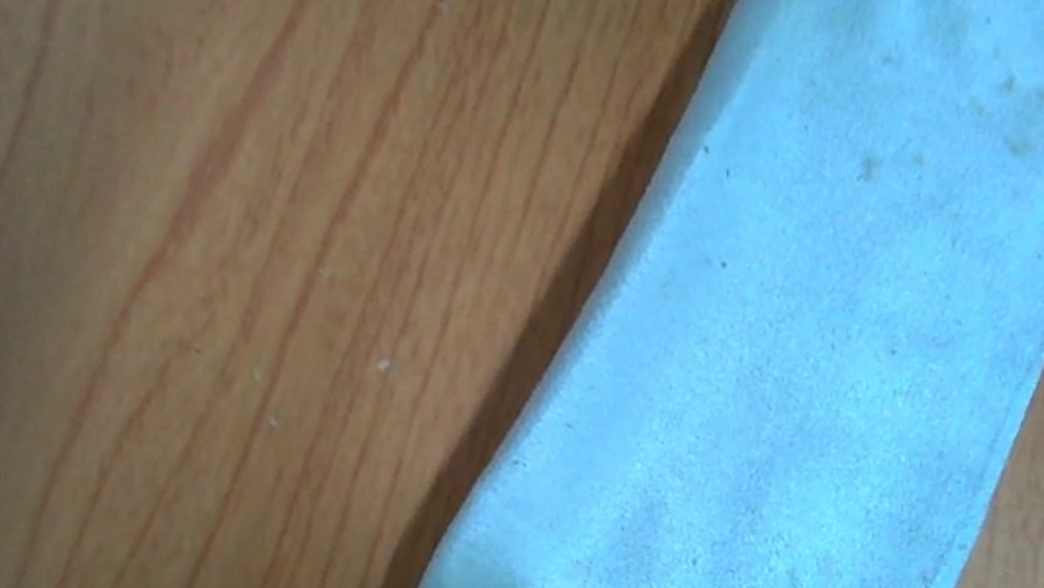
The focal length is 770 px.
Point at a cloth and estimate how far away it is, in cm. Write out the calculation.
Location: (796, 410)
Endpoints: (588, 305), (992, 496)
Apparent span = √((992 - 588)² + (496 - 305)²) = 447 px
Actual span ≈ 6.5 cm
Depth = focal length × actual span / apparent span = 770 × 6.5 / 447 = 11.2 cm
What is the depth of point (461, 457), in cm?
10.3
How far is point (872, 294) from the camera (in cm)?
11.0
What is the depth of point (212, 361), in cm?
10.0
